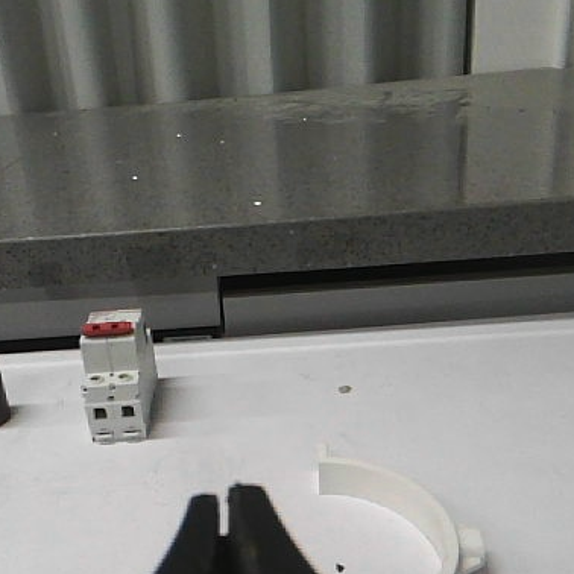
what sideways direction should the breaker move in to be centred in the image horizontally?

Right

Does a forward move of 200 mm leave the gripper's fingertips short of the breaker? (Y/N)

Y

